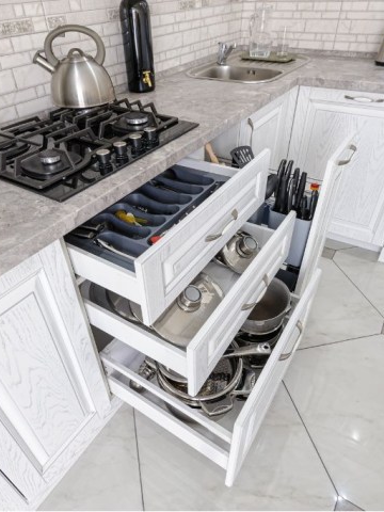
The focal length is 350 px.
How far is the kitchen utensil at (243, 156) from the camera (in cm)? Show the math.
Edges: (230, 156), (254, 156)
True size ≈ 9.1 cm
Apparent size = 254 − 230 = 24 px
Distance = focal length × true size ÷ apparent size = 350 × 9.1 ÷ 24 = 132.7 cm
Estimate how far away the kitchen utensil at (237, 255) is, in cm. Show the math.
Edges: (252, 235), (227, 267)
True size ≈ 13.5 cm
Apparent size = √((252 − 227)² + (267 − 235)²) = 41 px
Distance = focal length × true size ÷ apparent size = 350 × 13.5 ÷ 41 = 115.2 cm
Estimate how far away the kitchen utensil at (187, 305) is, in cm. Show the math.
Edges: (216, 282), (165, 340)
True size ≈ 21.6 cm
Apparent size = √((216 − 165)² + (340 − 282)²) = 77 px
Distance = focal length × true size ÷ apparent size = 350 × 21.6 ÷ 77 = 98.2 cm
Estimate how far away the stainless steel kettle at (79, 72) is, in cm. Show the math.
Edges: (73, 24), (73, 109)
True size ≈ 25.8 cm
Apparent size = 109 − 24 = 85 px
Distance = focal length × true size ÷ apparent size = 350 × 25.8 ÷ 85 = 106.2 cm
